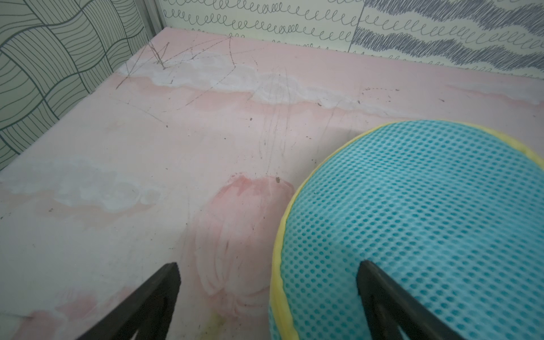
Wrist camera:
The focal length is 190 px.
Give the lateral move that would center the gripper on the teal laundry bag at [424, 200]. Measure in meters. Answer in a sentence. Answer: Centering the tool tip on the teal laundry bag at [424, 200] calls for a sideways translation of 0.089 meters to the right.
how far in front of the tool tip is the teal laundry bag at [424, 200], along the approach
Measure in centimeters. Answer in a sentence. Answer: Counting only the direction the gripper points, the teal laundry bag at [424, 200] is ahead of the jaw tips by 2.7 centimeters.
